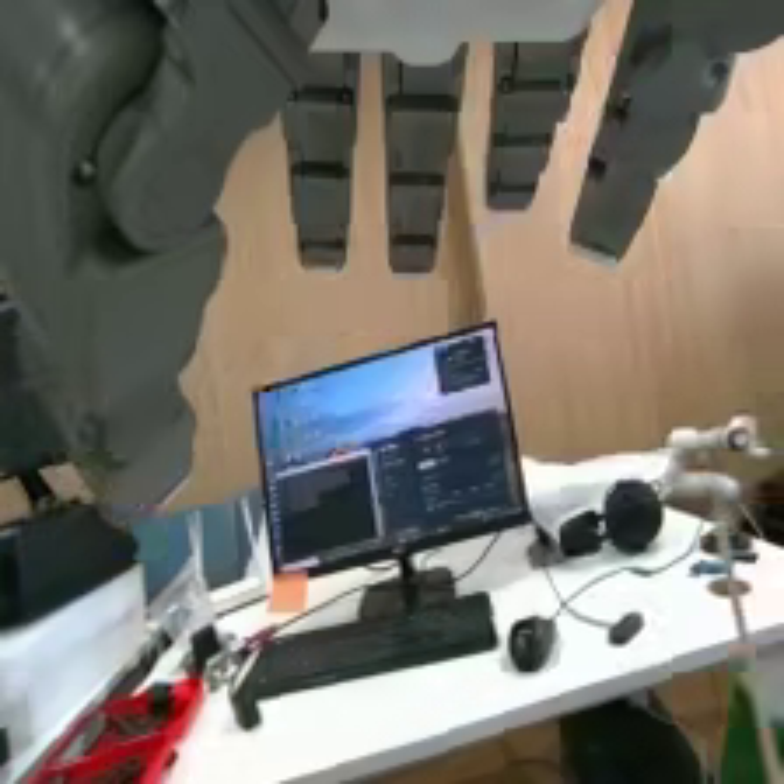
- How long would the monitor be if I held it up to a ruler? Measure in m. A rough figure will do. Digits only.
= 0.53
